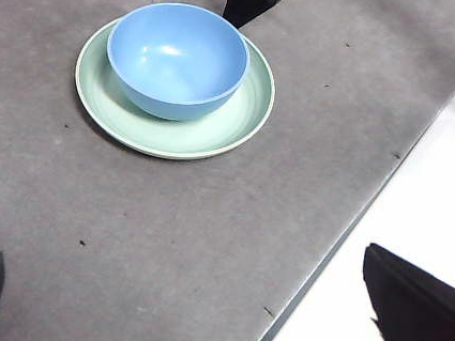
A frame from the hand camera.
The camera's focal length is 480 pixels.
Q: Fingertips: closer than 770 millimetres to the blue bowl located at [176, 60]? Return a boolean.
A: True
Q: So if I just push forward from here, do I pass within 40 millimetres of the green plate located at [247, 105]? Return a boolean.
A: False
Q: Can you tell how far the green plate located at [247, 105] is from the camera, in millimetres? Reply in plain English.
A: Its depth is about 500 millimetres.
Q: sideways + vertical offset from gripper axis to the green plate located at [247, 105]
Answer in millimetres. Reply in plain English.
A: It's 63 millimetres to the right and 68 millimetres down.
